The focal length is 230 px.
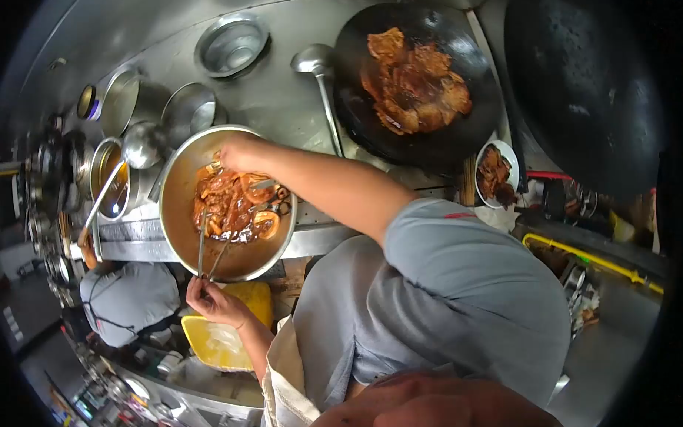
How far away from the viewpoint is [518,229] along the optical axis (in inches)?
55.85

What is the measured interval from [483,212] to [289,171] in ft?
3.18

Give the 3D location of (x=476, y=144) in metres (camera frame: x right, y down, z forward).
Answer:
(0.417, -0.206, 0.587)

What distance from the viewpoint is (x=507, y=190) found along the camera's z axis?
0.63 m

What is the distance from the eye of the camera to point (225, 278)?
450mm

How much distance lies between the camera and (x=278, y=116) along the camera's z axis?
582 mm

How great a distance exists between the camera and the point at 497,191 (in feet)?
2.14

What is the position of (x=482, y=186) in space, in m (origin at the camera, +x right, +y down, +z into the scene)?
(0.451, -0.079, 0.623)

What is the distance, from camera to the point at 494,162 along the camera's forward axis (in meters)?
0.61

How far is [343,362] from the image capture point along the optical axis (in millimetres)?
201

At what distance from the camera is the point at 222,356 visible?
37.07 inches

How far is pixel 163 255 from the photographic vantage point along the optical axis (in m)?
0.58

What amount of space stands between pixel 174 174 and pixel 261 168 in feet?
1.06

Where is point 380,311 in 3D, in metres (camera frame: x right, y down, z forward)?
(0.041, 0.102, 0.221)

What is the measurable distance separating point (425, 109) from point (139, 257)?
3.591 ft
